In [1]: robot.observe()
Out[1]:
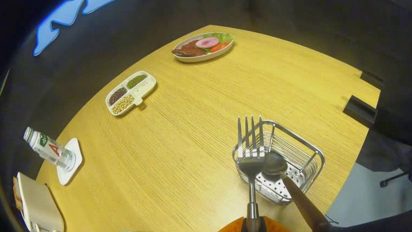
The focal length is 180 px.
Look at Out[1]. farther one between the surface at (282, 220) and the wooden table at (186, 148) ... The wooden table at (186, 148)
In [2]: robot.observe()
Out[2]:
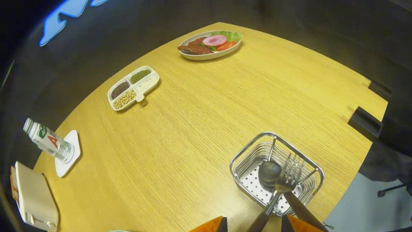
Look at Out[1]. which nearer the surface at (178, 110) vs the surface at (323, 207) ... The surface at (323, 207)
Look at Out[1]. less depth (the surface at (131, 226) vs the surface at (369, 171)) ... The surface at (131, 226)
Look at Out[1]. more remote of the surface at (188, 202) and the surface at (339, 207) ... The surface at (339, 207)
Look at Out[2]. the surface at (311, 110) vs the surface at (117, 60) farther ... The surface at (117, 60)
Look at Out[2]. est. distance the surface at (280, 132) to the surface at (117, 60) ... 64.8 centimetres
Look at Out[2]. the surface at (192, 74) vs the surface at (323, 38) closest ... The surface at (192, 74)
